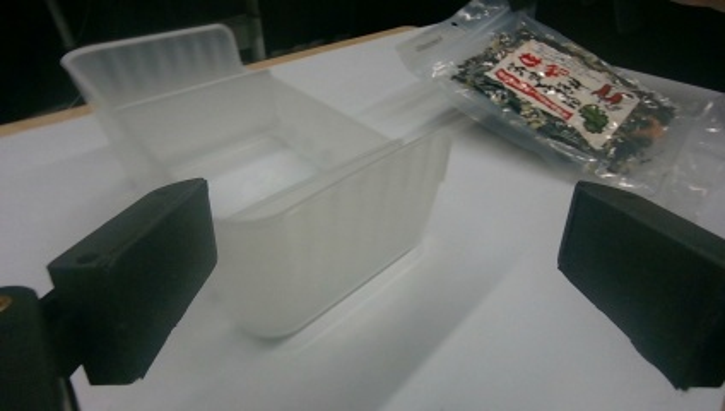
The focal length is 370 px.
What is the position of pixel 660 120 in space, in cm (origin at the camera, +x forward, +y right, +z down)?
(37.4, 30.3, -8.6)

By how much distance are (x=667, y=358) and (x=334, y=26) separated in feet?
9.36

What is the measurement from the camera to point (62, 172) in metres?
0.30

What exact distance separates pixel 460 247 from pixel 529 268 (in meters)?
0.04

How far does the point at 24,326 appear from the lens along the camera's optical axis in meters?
0.05

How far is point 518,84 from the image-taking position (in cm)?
34.9

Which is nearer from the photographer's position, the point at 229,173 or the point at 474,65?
the point at 229,173

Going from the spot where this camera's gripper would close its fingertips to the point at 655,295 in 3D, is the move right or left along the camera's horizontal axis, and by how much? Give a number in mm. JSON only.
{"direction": "right", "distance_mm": 51}

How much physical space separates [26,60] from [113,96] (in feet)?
6.52

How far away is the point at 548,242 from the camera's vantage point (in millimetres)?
253

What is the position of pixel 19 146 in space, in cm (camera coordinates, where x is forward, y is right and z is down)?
(32.7, -30.5, -5.3)

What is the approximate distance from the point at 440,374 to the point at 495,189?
0.545 ft

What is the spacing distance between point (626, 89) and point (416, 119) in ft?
0.70

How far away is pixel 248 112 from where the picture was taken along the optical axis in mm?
318

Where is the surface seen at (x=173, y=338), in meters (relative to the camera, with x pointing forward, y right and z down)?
(0.191, -0.098, 0.068)

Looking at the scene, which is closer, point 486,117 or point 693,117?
point 486,117

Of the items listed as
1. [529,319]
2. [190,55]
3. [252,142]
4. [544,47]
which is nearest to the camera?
[529,319]

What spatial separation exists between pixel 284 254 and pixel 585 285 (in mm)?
101

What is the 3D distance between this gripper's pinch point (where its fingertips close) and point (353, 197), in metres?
0.05

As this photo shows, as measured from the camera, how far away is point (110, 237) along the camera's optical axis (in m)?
0.07

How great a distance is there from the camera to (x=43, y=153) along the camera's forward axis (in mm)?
320

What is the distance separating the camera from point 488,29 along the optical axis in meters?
0.39

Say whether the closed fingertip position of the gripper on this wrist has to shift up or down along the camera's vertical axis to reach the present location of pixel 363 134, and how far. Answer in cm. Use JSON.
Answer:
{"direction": "up", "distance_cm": 4.5}

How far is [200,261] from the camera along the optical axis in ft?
0.28

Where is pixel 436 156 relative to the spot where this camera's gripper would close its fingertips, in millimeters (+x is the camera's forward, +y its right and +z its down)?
(81, 33, -20)

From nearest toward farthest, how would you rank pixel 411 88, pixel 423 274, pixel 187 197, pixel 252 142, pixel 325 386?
pixel 187 197
pixel 325 386
pixel 423 274
pixel 252 142
pixel 411 88
